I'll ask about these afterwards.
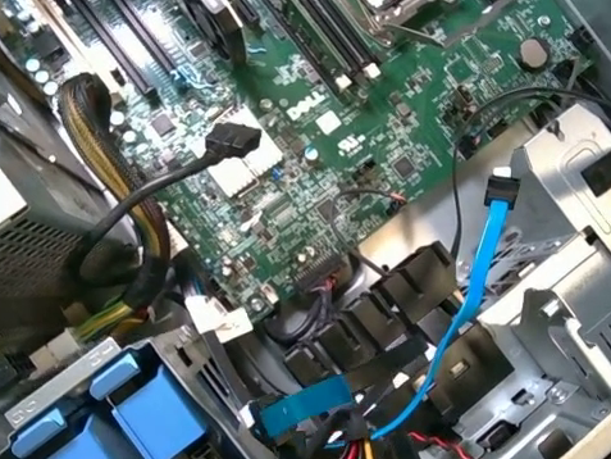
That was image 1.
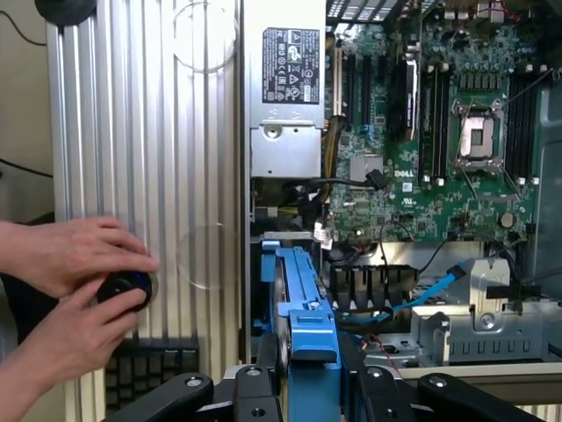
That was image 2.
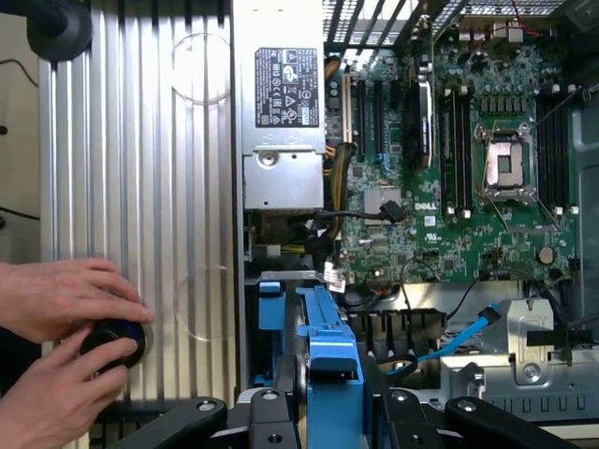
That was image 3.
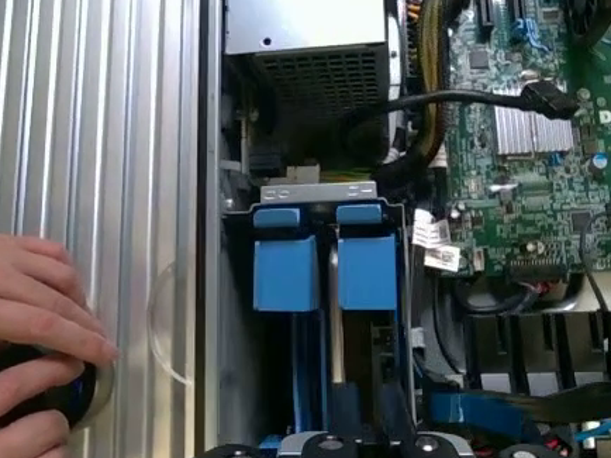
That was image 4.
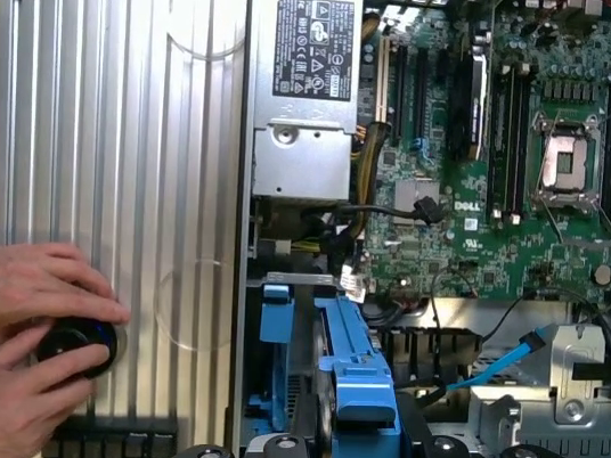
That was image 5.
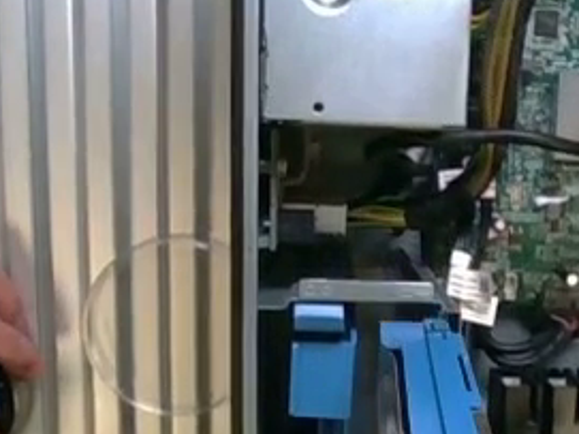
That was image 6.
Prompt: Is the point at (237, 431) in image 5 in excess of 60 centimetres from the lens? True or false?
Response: false

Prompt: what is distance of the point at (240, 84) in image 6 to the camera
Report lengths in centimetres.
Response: 25.9 centimetres

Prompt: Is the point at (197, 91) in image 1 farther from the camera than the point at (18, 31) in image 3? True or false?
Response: false

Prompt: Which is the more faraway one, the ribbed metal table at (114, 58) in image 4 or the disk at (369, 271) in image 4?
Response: the ribbed metal table

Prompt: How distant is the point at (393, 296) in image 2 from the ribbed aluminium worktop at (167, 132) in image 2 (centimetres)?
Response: 35.6 centimetres

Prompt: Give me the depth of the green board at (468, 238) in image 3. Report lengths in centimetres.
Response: 44.8 centimetres

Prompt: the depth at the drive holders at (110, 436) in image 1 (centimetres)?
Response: 17.9 centimetres

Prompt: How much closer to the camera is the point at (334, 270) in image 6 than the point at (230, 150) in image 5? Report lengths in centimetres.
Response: 15.7 centimetres

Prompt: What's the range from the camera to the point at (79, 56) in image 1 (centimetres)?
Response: 30.9 centimetres

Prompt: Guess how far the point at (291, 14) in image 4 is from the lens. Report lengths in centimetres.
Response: 21.0 centimetres

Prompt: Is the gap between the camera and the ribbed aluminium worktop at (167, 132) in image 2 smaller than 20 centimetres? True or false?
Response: false

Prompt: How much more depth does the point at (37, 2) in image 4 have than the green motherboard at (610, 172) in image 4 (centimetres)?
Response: 11.0 centimetres

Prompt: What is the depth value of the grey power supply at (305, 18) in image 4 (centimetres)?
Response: 20.9 centimetres

